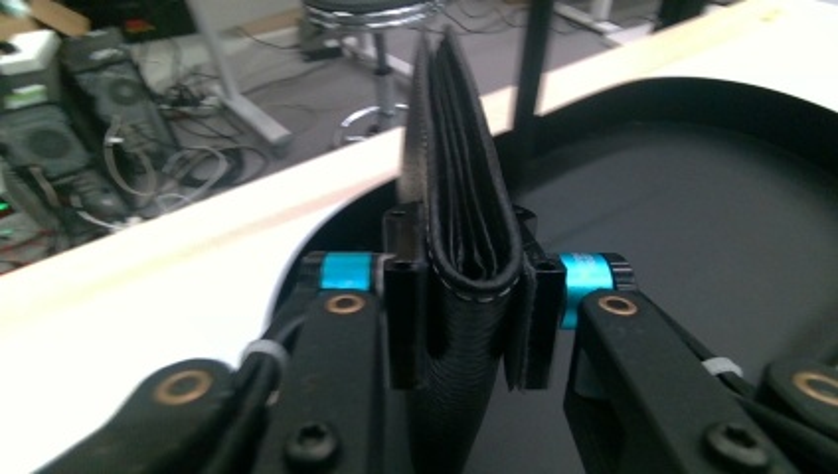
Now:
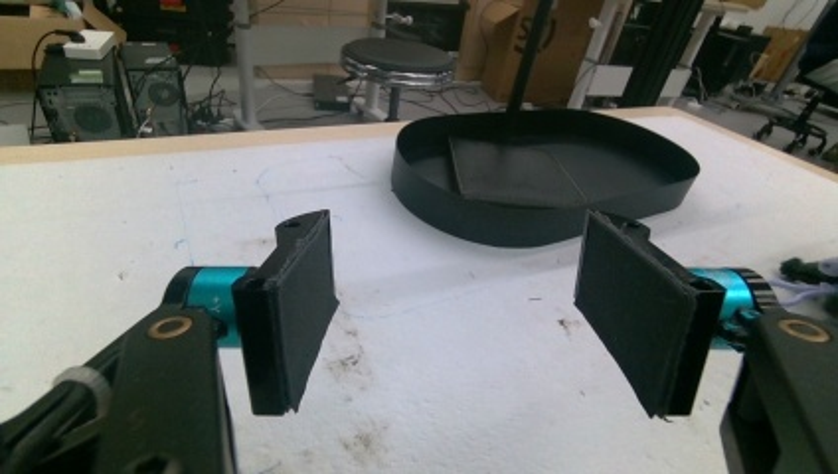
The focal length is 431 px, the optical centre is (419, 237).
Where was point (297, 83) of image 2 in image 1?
[281, 35]
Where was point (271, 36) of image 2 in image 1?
out of view
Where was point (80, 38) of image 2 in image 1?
[13, 48]
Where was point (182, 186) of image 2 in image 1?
out of view
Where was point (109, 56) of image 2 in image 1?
[53, 61]
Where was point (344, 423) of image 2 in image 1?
out of view
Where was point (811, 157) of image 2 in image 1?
out of view
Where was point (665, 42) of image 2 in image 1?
out of view
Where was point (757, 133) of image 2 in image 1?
out of view
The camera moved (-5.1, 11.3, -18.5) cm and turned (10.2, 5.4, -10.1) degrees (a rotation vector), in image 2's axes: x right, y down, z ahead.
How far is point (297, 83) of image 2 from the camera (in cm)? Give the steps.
Match in image 1: (281, 35)
Lens distortion: small
With the camera's turn undone = (281, 35) rotated by (-10.2, -5.4, 10.1) degrees = (276, 94)
Disparity in x = 276 - 297 = -21 px
Pixels from centre = 276 - 419 = -143 px
Depth = (focal length * move right - pixels from centre * move ahead) / disparity = (431 * (-5.1) - (-143) * (-18.5)) / (-21) = (-2198.1 - 2645.5) / (-21) = -4843.6 / (-21) = 230.6 cm
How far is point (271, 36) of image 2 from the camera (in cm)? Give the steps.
Match in image 1: out of view, so can't triangulate
Estimated depth: about 164.2 cm
